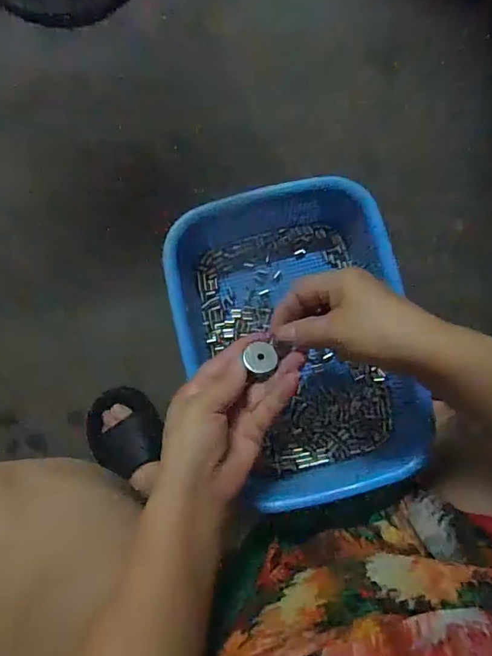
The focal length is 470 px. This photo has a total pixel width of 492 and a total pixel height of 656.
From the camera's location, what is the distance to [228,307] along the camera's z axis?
497 millimetres

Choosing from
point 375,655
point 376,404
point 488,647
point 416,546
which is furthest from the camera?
point 376,404

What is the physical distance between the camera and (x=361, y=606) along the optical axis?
347mm

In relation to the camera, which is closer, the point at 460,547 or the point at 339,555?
the point at 460,547

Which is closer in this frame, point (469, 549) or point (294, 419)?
point (469, 549)

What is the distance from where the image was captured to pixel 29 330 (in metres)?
0.758

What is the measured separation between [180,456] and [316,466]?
0.198 m

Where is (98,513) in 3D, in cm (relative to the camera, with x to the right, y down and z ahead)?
(-11.4, 14.4, 35.9)

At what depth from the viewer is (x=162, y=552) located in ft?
1.037

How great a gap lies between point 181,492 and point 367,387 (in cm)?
23.8

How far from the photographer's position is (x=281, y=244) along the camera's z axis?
500mm

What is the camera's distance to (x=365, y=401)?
479 mm

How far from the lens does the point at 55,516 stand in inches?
13.44

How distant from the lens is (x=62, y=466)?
359 millimetres

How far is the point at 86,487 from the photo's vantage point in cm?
36.4

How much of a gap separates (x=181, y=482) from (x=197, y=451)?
0.024 metres

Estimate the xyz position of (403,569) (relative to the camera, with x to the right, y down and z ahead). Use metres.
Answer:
(0.129, 0.198, 0.370)

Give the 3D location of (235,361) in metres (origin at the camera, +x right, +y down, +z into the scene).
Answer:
(-0.008, 0.027, 0.376)

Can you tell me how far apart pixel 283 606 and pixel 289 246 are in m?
0.337

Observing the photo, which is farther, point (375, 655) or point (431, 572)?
point (431, 572)

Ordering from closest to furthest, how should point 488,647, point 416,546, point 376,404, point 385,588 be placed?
point 488,647
point 385,588
point 416,546
point 376,404

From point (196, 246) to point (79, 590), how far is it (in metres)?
0.330

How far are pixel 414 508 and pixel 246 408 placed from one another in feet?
0.636
